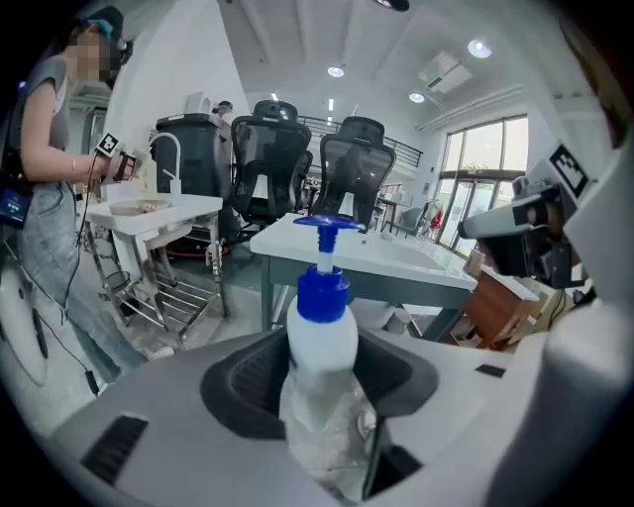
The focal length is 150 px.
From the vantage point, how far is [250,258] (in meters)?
1.139

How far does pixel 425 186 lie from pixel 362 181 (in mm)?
5383

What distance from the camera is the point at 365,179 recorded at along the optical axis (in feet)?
3.141

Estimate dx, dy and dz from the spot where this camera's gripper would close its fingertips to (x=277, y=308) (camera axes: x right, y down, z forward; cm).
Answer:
(-17.4, 17.6, 48.0)

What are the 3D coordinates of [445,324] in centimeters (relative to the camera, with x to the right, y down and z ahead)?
(53.6, 29.8, 48.0)

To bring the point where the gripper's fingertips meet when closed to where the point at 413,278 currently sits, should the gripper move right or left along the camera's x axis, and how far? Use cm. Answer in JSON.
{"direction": "right", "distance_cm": 23.5}

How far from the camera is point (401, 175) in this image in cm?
503.3

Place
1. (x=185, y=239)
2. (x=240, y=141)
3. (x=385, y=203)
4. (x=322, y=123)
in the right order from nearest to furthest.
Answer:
1. (x=240, y=141)
2. (x=185, y=239)
3. (x=385, y=203)
4. (x=322, y=123)

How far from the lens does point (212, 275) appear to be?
832 millimetres

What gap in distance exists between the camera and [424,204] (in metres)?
4.483

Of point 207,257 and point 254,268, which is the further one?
point 254,268

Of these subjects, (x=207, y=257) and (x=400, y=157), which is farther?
(x=400, y=157)

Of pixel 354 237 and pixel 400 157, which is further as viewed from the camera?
pixel 400 157

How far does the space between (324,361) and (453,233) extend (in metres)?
5.508

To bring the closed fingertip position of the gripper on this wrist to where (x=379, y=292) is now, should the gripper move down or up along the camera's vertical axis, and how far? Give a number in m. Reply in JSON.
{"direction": "down", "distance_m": 0.047}

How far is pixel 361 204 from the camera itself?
105.1 cm

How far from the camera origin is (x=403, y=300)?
1.208 ft

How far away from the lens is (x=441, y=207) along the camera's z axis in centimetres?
403.1

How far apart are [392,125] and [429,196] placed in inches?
118.52

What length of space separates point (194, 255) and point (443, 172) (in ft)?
22.016

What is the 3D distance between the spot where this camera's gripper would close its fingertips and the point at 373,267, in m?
0.248

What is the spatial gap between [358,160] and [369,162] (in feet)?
0.266

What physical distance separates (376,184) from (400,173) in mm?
5590

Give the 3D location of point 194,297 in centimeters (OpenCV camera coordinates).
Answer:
(-72.8, 26.1, 71.8)

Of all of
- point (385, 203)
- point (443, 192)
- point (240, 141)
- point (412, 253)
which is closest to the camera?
point (412, 253)

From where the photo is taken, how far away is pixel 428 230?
14.138 ft

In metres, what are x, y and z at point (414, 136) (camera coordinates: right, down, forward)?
(3.712, -4.519, 4.242)
